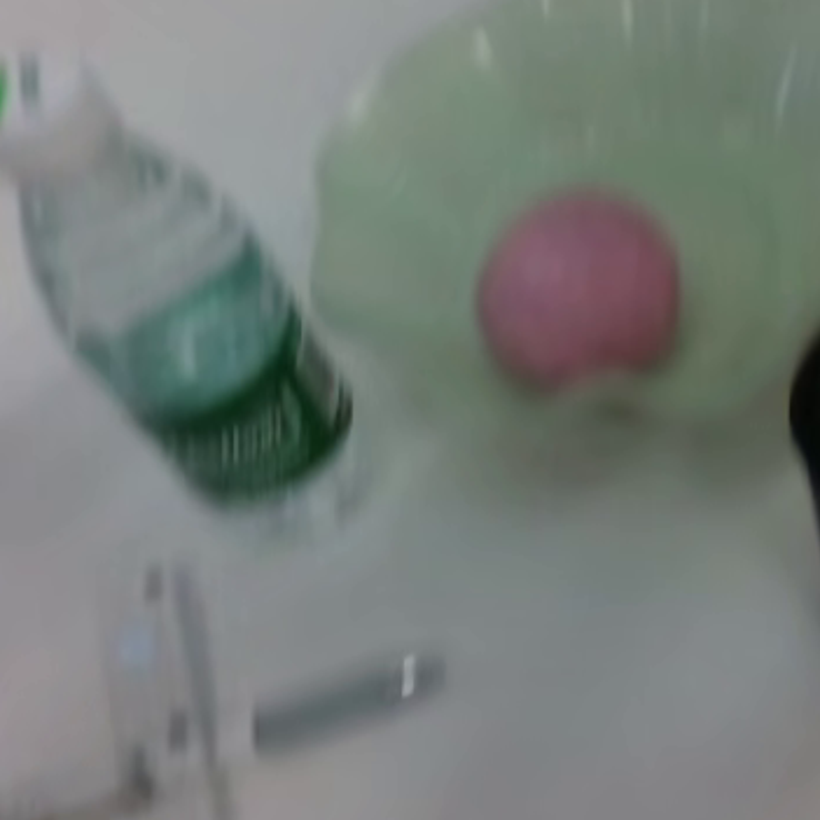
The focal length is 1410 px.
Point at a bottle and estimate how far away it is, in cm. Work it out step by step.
Pixel: (162, 288)
Edge pixels: (87, 364), (245, 225)
Span in the image = sqrt((245 - 87)^2 + (364 - 225)^2) = 210 px
True span: about 5.6 cm
Distance from the camera = focal length * true span / span in the image = 1410 * 5.6 / 210 = 37.6 cm
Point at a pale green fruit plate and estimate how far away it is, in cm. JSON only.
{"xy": [741, 96], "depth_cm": 51.8}
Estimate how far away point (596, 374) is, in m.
0.432
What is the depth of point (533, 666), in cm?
40.5
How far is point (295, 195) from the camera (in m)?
0.565
